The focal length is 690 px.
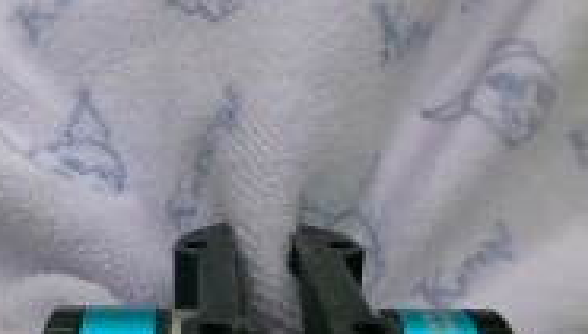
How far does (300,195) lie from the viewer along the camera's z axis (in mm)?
120

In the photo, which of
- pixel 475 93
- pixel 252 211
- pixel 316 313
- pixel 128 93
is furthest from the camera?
pixel 475 93

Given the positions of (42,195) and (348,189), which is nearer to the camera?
(42,195)

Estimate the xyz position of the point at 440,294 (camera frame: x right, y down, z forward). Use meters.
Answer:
(0.027, 0.024, 0.134)

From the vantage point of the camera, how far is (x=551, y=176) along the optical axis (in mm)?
157

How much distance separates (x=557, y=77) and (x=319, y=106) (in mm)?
61

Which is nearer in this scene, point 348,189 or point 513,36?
point 348,189

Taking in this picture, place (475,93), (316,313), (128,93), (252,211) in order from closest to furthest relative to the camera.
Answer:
(316,313)
(252,211)
(128,93)
(475,93)

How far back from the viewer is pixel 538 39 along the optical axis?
0.16 metres

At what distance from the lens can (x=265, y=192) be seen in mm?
113

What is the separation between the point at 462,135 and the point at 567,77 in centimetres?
2.9

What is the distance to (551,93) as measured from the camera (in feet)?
0.51

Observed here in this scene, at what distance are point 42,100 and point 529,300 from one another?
0.10m

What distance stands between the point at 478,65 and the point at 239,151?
0.07 m

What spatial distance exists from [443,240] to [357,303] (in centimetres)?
5.6

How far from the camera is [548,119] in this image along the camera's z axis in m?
0.16

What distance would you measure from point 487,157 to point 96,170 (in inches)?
3.04

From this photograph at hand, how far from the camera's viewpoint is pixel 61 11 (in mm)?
138

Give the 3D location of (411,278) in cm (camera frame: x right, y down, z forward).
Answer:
(2.2, 2.1, 13.3)

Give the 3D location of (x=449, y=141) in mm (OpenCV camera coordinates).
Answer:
(31, -5, 147)

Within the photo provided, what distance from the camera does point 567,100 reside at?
0.16m

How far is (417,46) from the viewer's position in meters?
0.15

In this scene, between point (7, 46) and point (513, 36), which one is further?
point (513, 36)
